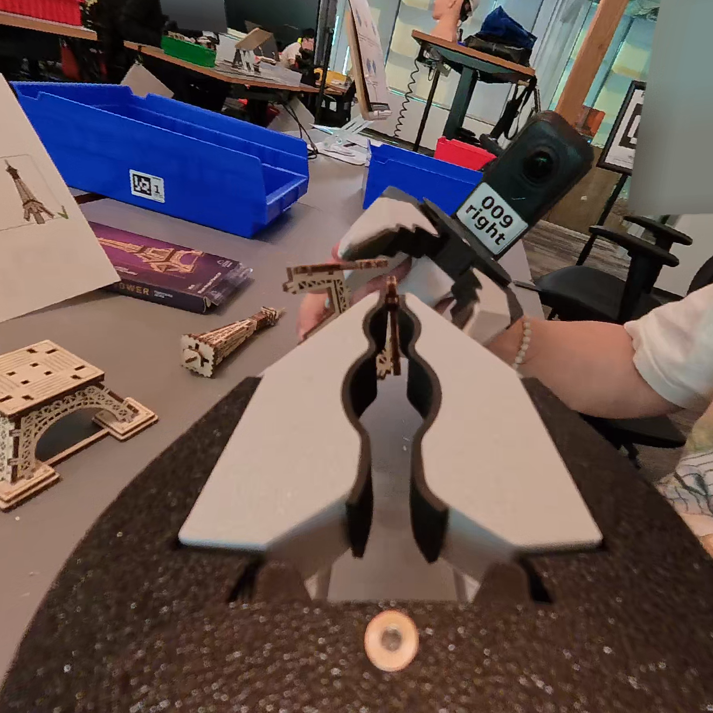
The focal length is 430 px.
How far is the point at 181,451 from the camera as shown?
0.270 feet

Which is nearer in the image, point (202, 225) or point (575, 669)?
point (575, 669)

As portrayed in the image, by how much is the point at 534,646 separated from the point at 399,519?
0.22 m

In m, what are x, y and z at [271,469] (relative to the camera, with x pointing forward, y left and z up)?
(0.078, 0.014, -0.019)

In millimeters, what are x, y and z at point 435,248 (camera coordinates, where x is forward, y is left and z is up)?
(243, -46, 62)

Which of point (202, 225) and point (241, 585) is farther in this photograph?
point (202, 225)

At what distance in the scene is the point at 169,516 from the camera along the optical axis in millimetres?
71

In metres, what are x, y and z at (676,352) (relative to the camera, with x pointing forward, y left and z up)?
(0.358, -0.282, 0.004)

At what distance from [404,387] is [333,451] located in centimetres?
29.5

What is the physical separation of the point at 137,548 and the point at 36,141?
1.319 ft

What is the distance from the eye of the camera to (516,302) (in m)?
0.24

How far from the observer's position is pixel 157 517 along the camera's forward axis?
0.234ft

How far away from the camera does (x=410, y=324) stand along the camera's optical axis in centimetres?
12.0

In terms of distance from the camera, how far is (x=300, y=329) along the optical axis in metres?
0.28

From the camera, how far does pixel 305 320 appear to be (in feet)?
0.90

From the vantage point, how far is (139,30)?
2959 mm

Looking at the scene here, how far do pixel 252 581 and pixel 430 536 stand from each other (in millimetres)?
30

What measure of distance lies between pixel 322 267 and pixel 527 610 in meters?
0.12

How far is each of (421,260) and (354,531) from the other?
0.20 meters

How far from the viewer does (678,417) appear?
56.2 centimetres
